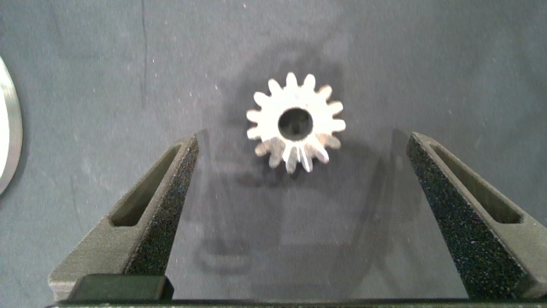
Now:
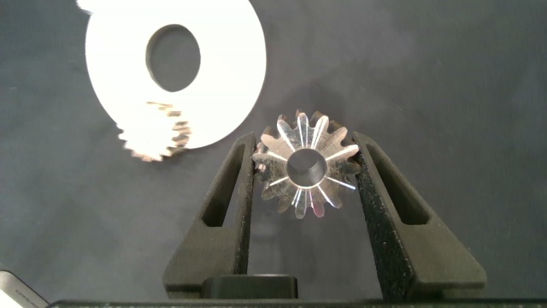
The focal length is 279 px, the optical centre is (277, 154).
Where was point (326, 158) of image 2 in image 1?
moved
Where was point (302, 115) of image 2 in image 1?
moved
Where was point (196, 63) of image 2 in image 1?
out of view
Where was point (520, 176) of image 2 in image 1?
[405, 135]
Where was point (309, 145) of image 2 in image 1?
moved
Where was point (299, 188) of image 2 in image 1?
moved
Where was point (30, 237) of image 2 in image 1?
out of view
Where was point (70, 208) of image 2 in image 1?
out of view
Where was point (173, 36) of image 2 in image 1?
out of view
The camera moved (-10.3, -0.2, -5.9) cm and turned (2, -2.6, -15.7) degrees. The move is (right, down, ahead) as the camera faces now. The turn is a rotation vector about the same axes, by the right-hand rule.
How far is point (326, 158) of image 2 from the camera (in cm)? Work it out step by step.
Same point in image 1: it moved, so can't triangulate
Depth by eye: about 10.5 cm
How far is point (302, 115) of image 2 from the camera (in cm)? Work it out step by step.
Same point in image 1: it moved, so can't triangulate
Depth by eye: about 10.6 cm
